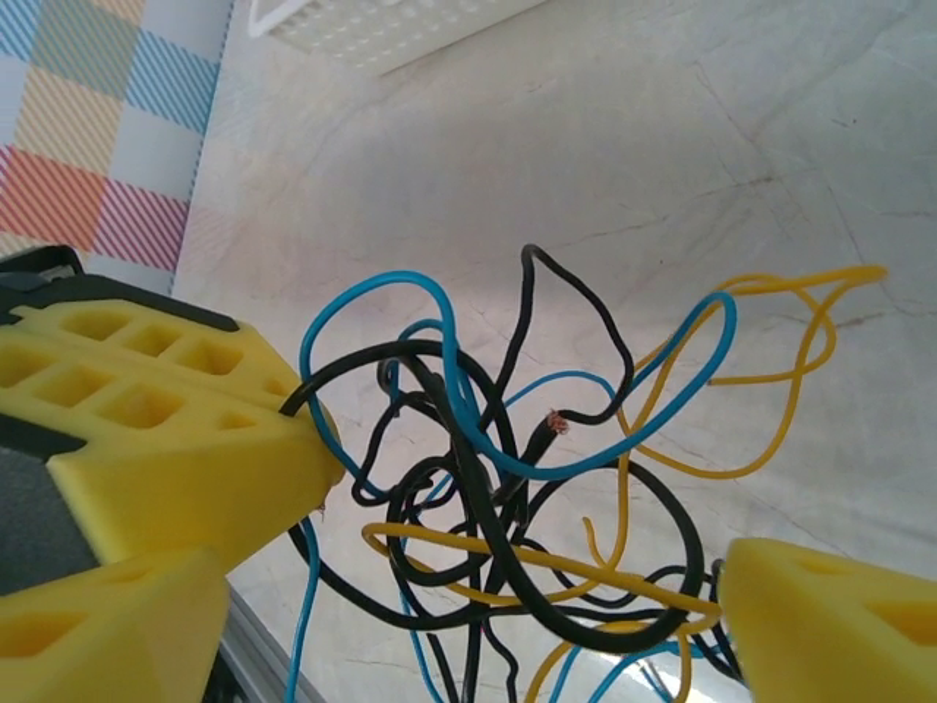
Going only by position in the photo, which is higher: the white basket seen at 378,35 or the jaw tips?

The white basket seen at 378,35 is higher in the photo.

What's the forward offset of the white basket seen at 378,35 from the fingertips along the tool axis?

0.291 metres more.

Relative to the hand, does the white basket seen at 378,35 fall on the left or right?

That's left.

